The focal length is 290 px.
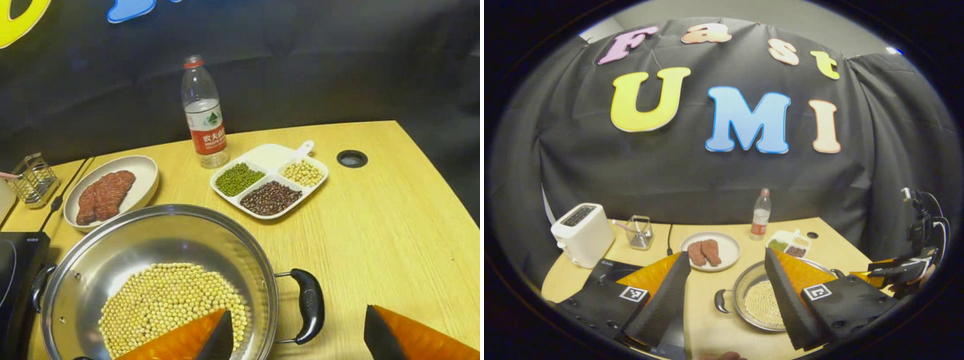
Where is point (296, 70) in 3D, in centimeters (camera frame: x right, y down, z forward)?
(10.5, -25.4, 51.7)

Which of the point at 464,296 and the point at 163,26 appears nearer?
the point at 464,296

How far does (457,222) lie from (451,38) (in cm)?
44.3

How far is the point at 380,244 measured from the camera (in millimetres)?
292

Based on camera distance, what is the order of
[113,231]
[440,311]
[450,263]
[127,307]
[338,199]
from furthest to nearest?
[338,199]
[113,231]
[127,307]
[450,263]
[440,311]

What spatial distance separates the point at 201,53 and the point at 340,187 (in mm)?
409

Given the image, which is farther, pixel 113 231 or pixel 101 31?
pixel 101 31

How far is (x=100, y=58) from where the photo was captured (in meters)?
0.523

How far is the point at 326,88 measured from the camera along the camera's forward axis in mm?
530

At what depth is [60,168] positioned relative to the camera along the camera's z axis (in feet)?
2.245

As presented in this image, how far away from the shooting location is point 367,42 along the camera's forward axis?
44.9 cm

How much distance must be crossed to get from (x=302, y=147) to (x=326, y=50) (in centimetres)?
23.2

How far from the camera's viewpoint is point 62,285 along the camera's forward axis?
27.1 centimetres

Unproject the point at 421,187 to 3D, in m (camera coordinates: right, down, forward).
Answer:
(0.268, 0.009, 0.352)

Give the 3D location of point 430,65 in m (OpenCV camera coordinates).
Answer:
(0.379, -0.288, 0.437)

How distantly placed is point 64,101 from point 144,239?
0.509m

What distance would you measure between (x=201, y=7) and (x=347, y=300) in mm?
604

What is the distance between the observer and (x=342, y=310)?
0.236 meters

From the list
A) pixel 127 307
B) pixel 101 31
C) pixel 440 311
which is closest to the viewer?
pixel 440 311

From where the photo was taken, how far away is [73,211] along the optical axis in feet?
1.588

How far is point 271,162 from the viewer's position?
1.532 ft

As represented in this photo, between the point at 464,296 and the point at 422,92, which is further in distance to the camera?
the point at 422,92

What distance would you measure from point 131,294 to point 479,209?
73.9cm
